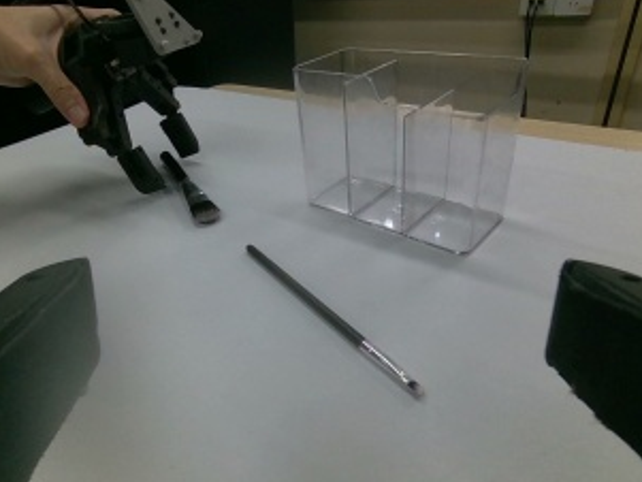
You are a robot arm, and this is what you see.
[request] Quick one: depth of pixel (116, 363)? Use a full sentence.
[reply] Relative to the camera, pixel (116, 363) sits at a depth of 8.9 in.
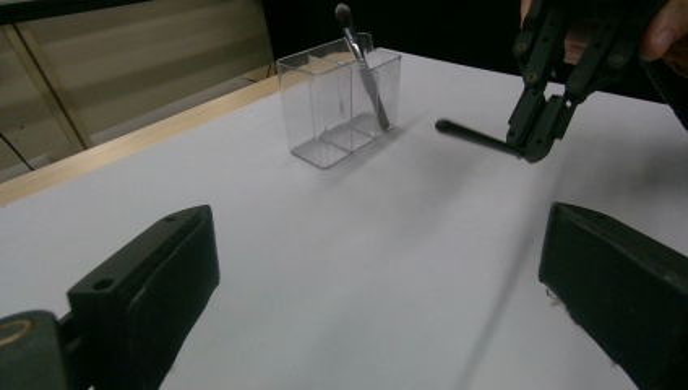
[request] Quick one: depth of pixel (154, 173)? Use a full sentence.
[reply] Relative to the camera, pixel (154, 173) sits at a depth of 14.4 in.
